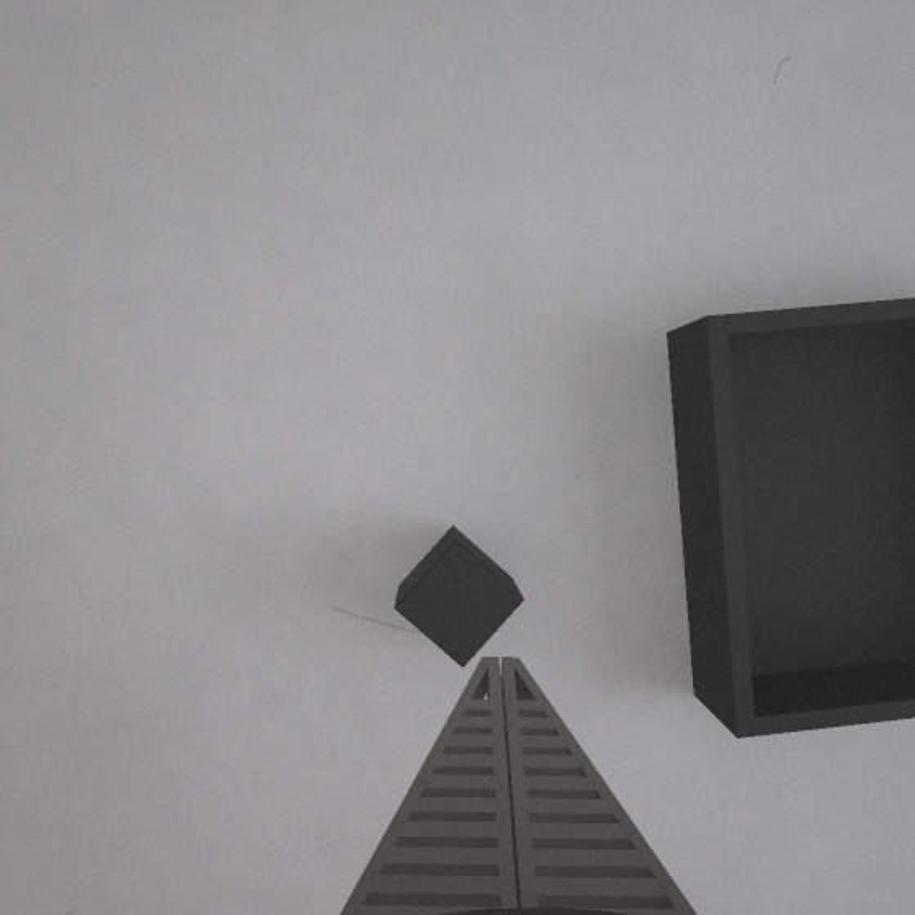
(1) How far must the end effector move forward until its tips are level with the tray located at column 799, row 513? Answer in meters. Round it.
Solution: 0.08 meters
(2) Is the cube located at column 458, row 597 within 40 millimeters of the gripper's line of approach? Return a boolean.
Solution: True
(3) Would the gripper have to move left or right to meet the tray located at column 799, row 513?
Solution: Right
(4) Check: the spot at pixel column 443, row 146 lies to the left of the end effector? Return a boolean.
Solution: True
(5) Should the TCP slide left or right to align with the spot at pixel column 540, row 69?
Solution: Right
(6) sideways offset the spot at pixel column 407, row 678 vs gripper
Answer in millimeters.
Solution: 28 millimeters to the left
